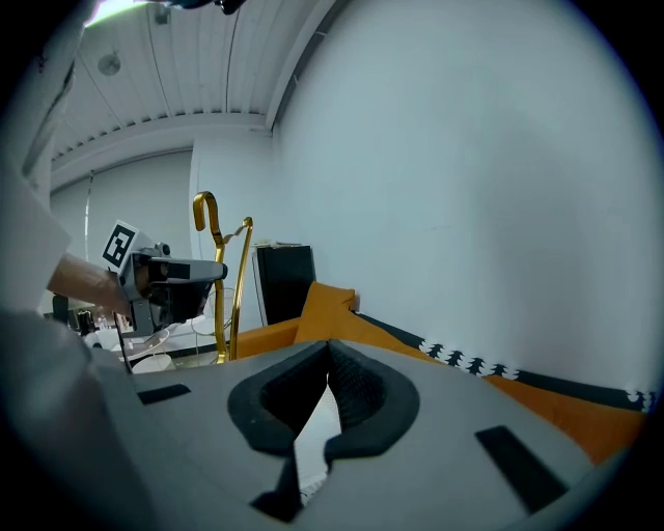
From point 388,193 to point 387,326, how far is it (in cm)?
52.6

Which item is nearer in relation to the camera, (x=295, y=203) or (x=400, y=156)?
(x=400, y=156)

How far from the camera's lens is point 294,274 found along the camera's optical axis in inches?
43.77

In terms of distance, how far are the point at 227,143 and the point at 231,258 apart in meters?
1.447

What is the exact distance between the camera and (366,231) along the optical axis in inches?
26.20

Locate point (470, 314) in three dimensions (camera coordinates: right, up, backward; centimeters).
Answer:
(38.1, -14.7, -33.9)

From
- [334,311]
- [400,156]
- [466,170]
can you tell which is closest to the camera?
[466,170]

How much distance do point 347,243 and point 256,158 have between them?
1770mm

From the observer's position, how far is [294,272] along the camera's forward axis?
111.2cm

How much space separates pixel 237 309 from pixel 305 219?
103.2cm

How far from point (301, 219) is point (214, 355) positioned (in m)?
1.743

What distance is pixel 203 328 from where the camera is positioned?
42.63 inches

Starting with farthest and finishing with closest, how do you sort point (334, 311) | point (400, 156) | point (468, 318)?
point (334, 311) → point (400, 156) → point (468, 318)

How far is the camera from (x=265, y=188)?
66.33 inches

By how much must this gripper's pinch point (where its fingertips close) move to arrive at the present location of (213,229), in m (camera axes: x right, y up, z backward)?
(-0.170, 0.101, -0.091)

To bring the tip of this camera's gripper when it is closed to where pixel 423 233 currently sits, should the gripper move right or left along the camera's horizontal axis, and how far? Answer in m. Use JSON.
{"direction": "right", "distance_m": 0.293}

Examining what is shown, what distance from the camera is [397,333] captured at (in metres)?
0.536

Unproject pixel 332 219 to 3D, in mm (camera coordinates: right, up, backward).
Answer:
(0, 244, -879)

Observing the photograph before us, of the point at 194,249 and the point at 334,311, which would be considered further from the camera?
the point at 194,249

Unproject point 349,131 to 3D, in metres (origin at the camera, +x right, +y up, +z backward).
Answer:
(0.082, 0.647, -0.641)

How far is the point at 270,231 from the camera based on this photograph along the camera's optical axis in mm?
1722

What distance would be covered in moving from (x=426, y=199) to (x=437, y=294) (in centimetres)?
29.2

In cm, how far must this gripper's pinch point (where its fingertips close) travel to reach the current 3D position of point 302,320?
88.5

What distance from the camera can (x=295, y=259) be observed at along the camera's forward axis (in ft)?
3.654

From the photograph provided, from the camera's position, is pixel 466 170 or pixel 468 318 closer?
pixel 466 170

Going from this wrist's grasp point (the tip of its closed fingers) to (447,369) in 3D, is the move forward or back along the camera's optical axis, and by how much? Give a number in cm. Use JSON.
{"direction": "back", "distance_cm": 4.7}

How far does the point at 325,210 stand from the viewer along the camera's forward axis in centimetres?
92.9
